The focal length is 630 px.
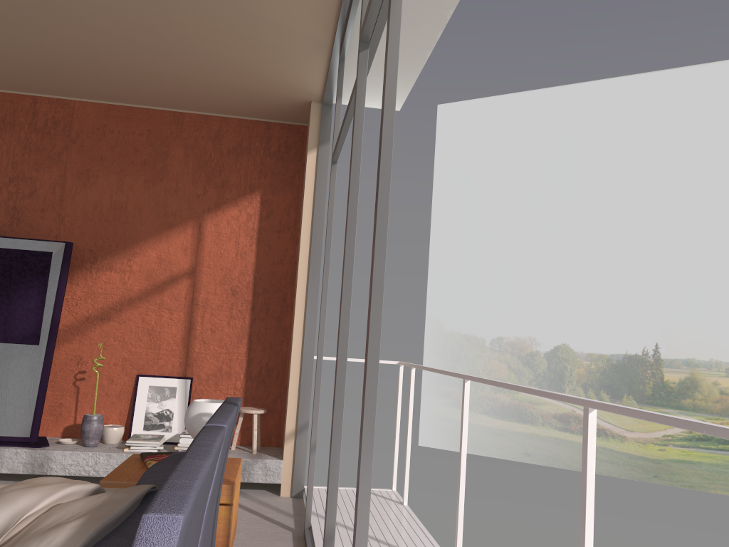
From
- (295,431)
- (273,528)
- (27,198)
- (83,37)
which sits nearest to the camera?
(273,528)

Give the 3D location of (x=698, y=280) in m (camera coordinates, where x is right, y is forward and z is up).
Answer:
(9.85, 18.65, -0.20)

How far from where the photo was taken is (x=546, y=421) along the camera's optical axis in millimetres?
20435

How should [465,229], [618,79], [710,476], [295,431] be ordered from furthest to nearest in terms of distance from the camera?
[465,229]
[618,79]
[710,476]
[295,431]

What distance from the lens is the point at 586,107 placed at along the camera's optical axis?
21051 millimetres

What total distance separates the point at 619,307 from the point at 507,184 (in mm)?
5636

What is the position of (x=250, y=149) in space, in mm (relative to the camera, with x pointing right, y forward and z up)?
(-1026, 5668, 1115)

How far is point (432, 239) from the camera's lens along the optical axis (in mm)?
23425

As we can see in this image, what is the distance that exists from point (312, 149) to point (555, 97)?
18.6 m

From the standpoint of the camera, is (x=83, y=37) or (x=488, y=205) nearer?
(x=83, y=37)

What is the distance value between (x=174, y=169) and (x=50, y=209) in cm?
108

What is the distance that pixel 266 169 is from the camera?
5669mm

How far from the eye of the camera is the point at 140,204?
549 cm

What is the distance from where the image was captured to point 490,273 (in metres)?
22.1

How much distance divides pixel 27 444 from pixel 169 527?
449 centimetres

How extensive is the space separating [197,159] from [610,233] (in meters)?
17.3

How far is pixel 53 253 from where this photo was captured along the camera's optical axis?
4973 mm

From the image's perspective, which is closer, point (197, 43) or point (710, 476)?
point (197, 43)

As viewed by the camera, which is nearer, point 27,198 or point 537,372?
point 27,198

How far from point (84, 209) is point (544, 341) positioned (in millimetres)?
17702

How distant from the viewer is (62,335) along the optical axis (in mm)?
5297

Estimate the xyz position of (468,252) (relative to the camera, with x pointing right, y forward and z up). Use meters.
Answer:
(3.71, 22.62, 0.75)

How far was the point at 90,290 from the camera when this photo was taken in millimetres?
5360
